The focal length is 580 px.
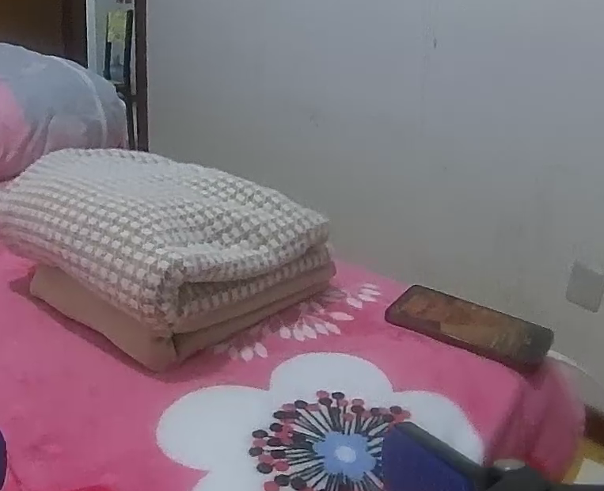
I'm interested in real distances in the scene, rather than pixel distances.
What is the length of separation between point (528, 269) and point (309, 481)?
1.06 metres

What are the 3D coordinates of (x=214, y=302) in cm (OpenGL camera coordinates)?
(-7.4, -4.8, -49.4)

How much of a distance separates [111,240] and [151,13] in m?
1.82

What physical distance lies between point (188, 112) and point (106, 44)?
60.93 inches

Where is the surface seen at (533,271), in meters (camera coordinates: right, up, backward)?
(0.534, -0.050, -1.282)

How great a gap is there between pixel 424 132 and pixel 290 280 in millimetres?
932

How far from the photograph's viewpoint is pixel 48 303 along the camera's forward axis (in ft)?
1.90

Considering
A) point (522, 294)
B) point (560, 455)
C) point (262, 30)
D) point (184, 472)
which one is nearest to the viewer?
point (184, 472)

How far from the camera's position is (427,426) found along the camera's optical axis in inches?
17.39

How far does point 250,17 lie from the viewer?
1.69 metres

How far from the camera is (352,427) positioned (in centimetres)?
42.9

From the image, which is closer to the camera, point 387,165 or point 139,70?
point 387,165

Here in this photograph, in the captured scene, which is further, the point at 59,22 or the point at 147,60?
the point at 59,22

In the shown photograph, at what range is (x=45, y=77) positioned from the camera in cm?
103.7

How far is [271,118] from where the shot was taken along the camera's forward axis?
1727 mm

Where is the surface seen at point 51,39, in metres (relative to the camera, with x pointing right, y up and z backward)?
(-1.123, 0.983, -2.465)

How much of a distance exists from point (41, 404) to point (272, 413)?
0.18 metres

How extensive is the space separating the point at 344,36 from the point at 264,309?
1.11 meters

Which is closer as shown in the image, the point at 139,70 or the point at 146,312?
the point at 146,312

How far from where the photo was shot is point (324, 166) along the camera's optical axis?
1.63m

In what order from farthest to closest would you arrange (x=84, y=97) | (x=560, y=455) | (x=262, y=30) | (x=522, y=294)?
(x=262, y=30) → (x=522, y=294) → (x=84, y=97) → (x=560, y=455)

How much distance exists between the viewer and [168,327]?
46.2 cm

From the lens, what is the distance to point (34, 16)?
7.643 feet
